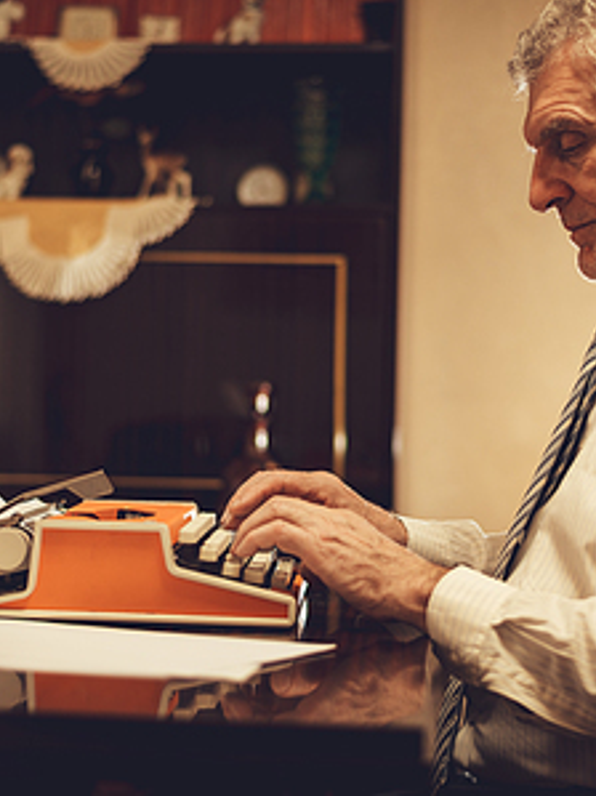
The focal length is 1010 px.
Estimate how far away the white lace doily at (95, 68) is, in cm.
274.0
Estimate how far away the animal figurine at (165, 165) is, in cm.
290.6
